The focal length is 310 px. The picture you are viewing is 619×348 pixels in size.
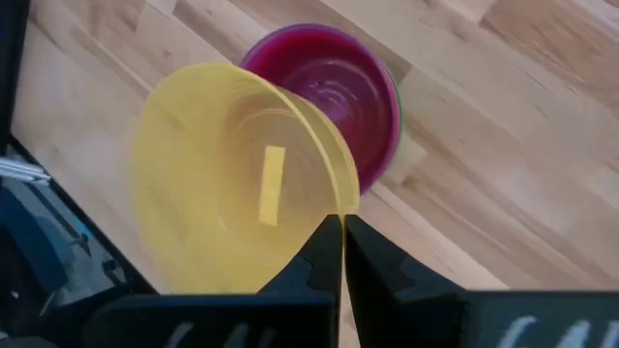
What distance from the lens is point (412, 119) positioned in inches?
9.49

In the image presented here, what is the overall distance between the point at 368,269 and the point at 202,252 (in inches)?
3.80

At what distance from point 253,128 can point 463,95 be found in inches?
6.32

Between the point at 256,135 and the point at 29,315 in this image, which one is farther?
the point at 29,315

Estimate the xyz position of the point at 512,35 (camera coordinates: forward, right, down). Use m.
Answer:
(0.205, 0.130, -0.092)

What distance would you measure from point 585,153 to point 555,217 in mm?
46

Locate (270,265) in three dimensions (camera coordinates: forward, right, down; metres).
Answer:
(0.141, -0.020, 0.041)

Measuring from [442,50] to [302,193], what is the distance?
16.1 centimetres

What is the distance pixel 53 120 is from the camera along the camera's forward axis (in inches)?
17.18

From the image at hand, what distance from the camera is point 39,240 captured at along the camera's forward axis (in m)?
1.264

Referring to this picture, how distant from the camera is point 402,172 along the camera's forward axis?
0.252 metres

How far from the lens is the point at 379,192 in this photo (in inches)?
10.37

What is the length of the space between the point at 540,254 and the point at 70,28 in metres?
0.547

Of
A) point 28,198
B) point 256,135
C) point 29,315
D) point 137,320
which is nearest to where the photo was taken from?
point 137,320

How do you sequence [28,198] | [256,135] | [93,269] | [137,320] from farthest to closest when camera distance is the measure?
[93,269], [28,198], [256,135], [137,320]

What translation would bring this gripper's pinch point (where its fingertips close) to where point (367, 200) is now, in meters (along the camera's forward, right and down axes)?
(0.160, 0.034, 0.004)

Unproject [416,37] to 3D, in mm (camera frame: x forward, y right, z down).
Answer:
(229, 74, -101)

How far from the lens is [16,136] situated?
0.485m

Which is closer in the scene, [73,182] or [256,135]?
[256,135]

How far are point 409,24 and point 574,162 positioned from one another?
147mm

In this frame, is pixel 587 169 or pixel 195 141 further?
pixel 587 169

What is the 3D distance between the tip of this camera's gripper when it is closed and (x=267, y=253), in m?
0.052

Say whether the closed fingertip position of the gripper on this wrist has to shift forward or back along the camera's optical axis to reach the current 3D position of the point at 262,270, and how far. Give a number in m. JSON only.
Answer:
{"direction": "forward", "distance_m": 0.030}

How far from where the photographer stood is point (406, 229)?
260 mm

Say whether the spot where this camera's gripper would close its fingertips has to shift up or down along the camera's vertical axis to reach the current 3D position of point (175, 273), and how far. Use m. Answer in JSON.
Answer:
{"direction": "down", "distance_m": 0.026}

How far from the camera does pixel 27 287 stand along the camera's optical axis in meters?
1.156

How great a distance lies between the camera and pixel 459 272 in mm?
249
